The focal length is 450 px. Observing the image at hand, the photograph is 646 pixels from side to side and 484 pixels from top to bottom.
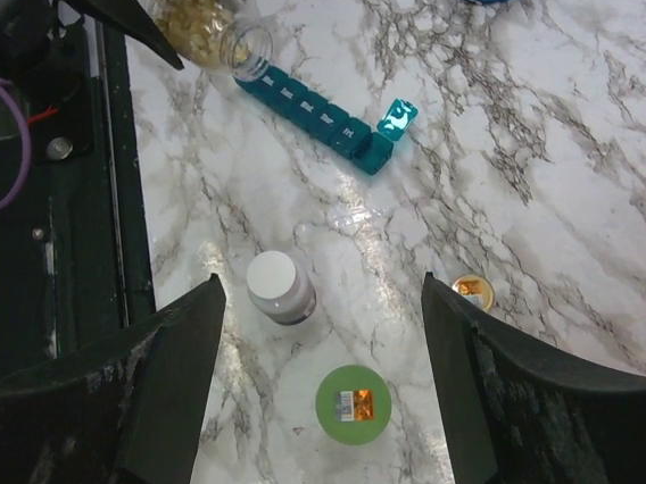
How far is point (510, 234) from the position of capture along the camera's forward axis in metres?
0.423

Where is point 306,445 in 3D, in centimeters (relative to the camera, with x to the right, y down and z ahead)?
(-1.4, 17.2, 37.9)

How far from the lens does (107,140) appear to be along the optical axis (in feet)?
1.692

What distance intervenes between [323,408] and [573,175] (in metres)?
0.340

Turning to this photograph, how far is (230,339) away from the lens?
41.7 centimetres

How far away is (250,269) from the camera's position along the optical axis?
1.137 feet

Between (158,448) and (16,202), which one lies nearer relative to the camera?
(158,448)

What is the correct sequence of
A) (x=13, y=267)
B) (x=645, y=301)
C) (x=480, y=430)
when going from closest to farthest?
(x=480, y=430) → (x=645, y=301) → (x=13, y=267)

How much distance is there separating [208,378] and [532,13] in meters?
0.567

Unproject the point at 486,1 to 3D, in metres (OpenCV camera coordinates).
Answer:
(0.195, -0.287, 0.516)

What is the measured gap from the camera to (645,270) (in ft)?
1.301

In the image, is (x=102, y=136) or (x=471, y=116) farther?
(x=102, y=136)

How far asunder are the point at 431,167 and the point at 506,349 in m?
0.390

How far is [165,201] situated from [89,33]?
0.271 m

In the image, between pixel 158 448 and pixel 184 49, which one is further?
pixel 184 49

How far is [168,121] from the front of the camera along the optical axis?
51.2cm

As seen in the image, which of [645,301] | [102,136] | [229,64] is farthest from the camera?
[102,136]

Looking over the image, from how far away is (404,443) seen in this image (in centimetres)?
37.1

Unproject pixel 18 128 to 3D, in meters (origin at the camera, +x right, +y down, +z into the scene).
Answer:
(-0.357, -0.133, 0.529)

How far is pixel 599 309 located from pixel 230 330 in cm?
33.7

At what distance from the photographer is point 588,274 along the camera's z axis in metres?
0.401

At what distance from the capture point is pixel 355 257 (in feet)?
1.416

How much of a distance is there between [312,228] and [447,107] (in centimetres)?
20.1
